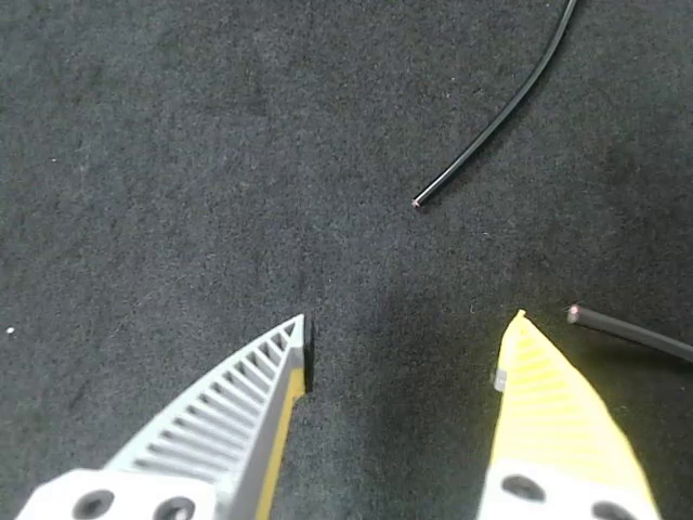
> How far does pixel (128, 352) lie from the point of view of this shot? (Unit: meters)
~0.166 m
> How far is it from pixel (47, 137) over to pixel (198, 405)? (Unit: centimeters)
~14.2 cm
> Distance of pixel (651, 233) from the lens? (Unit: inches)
~6.1 in
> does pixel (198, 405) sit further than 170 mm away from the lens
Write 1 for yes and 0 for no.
0
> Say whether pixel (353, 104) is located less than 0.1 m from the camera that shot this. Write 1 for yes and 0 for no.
0
